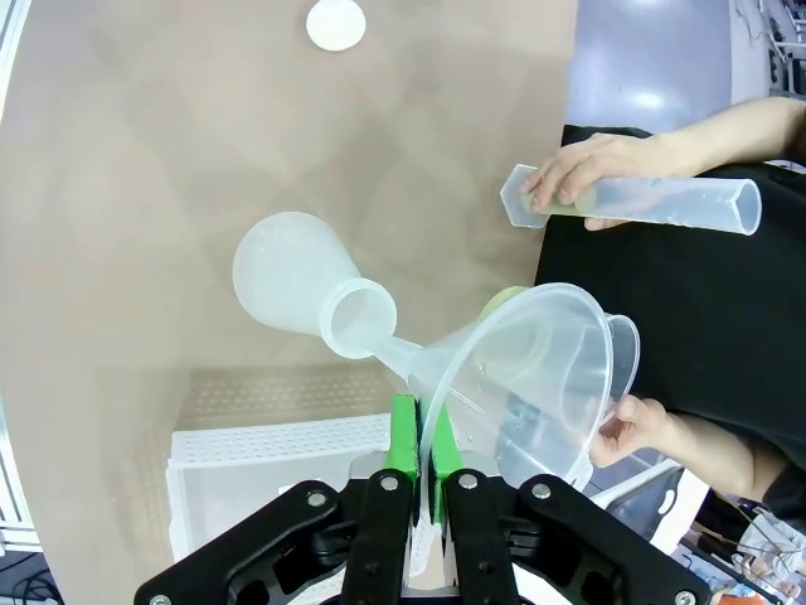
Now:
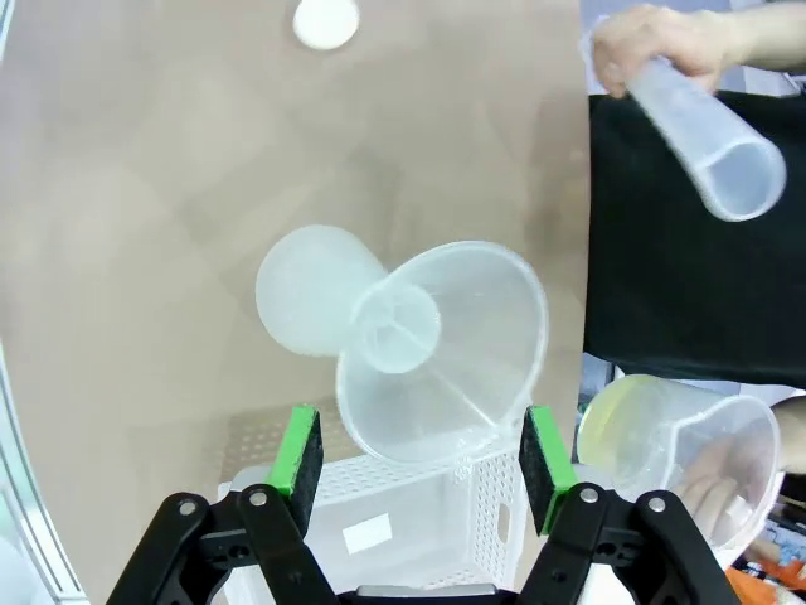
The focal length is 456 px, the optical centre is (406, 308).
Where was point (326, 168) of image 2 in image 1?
[313, 161]
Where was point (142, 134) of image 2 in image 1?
[152, 104]
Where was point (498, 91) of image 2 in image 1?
[481, 111]
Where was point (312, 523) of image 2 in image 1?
[253, 478]
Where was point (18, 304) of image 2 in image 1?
[13, 245]
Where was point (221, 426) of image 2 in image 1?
[184, 380]
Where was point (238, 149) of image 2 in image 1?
[237, 132]
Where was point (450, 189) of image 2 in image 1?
[420, 195]
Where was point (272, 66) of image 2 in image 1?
[280, 59]
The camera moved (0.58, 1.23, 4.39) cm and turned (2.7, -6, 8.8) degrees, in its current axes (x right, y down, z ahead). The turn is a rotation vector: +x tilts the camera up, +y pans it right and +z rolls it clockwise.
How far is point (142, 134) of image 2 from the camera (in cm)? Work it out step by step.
In image 1: (152, 104)
Lens distortion: too large to triangulate
Depth ≈ 29.0 cm
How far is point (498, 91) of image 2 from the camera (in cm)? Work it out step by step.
In image 1: (481, 111)
Lens distortion: too large to triangulate
Depth ≈ 41.5 cm
